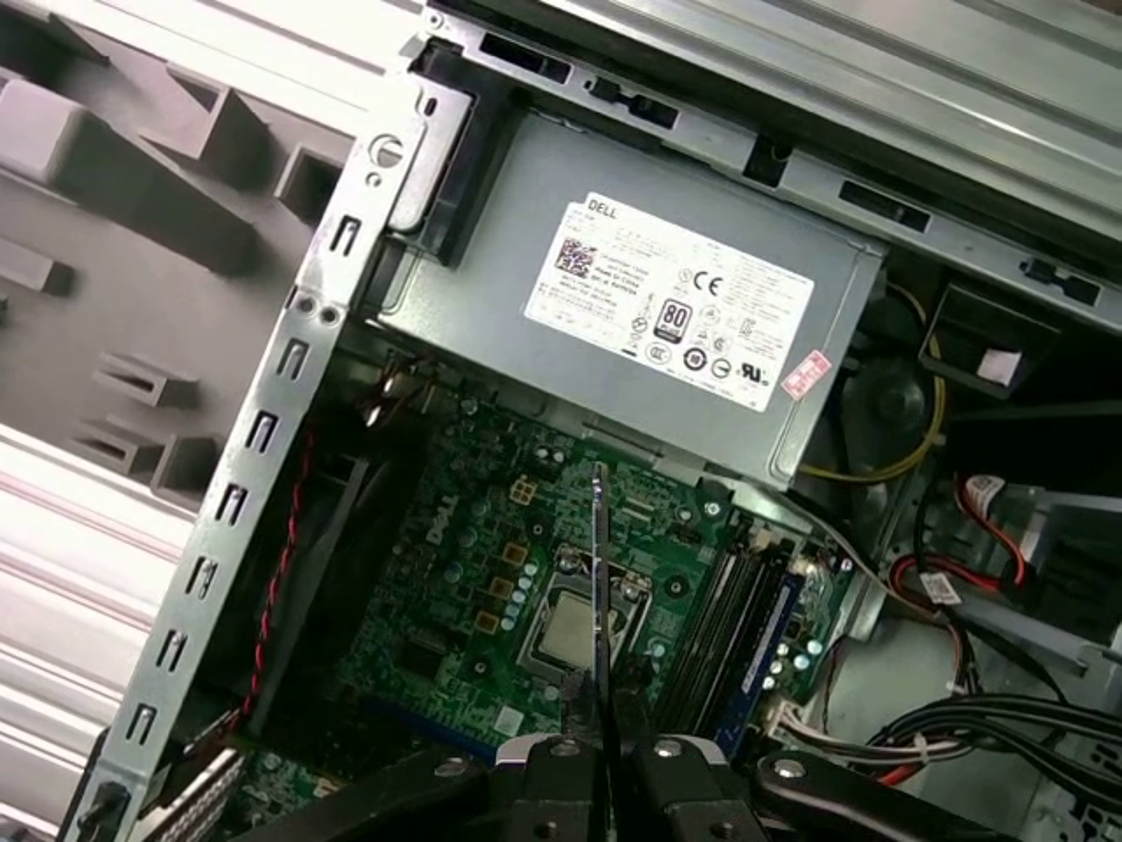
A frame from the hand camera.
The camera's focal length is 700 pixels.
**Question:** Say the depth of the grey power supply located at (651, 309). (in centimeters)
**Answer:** The grey power supply located at (651, 309) sits about 20.7 cm away.

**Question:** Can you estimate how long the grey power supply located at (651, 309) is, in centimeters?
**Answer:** Roughly 11.5 cm.

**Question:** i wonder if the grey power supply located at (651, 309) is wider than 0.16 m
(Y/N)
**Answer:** N.

